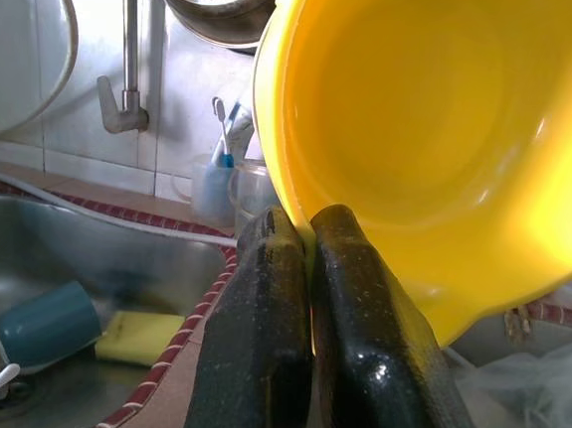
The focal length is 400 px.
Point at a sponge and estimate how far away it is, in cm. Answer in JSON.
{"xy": [136, 338], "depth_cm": 46.9}
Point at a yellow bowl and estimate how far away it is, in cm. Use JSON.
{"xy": [419, 94], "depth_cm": 14.1}
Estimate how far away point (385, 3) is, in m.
0.120
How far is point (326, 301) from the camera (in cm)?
6.8
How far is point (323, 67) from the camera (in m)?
0.121
